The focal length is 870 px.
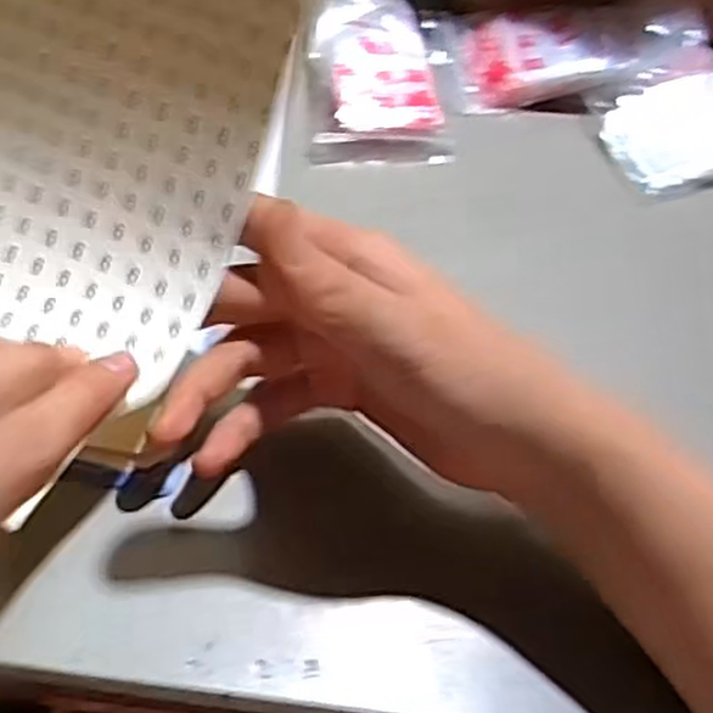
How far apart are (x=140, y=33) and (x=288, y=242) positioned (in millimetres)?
112

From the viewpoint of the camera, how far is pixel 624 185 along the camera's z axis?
49.5 cm

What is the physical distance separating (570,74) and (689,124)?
69 millimetres

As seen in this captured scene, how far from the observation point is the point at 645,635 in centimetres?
31.3

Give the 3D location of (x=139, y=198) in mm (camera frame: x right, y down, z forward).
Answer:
(-83, -60, 315)

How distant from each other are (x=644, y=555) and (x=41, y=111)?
0.257 metres

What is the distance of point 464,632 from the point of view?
333 millimetres

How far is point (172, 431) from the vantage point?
1.023 ft

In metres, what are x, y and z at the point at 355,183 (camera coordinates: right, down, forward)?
(-0.004, -0.091, 0.458)

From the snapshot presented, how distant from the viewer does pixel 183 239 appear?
0.316m

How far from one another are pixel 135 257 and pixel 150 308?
0.021m

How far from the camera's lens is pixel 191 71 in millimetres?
298

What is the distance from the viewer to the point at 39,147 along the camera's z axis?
12.23 inches

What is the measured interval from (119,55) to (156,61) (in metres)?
0.014

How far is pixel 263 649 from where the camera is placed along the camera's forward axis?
31.3 cm

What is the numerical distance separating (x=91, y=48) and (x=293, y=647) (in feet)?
0.747

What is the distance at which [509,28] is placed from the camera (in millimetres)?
519

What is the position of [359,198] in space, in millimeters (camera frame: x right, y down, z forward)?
(-2, -84, 461)
